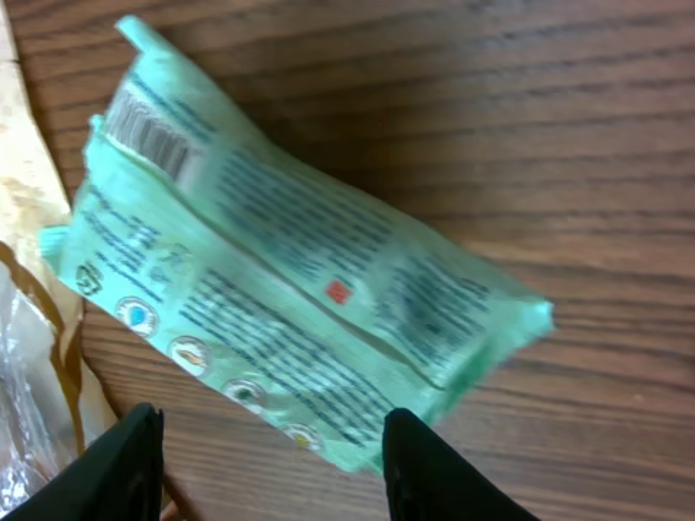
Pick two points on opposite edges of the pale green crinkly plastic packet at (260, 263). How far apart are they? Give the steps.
Physical size: about 11.5 cm
Opposite edges: (88, 144), (456, 398)
Size in pixels = sqrt((456 - 88)^2 + (398 - 144)^2) = 447 px
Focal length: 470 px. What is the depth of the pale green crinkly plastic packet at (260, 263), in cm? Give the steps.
Depth = focal length * physical size / size in pixels = 470 * 11.5 / 447 = 12.1 cm
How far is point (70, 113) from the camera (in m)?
0.145
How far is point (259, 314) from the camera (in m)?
0.123
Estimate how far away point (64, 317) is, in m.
0.158
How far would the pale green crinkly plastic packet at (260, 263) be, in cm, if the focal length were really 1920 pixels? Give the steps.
Depth = focal length * physical size / size in pixels = 1920 * 11.5 / 447 = 49.4 cm
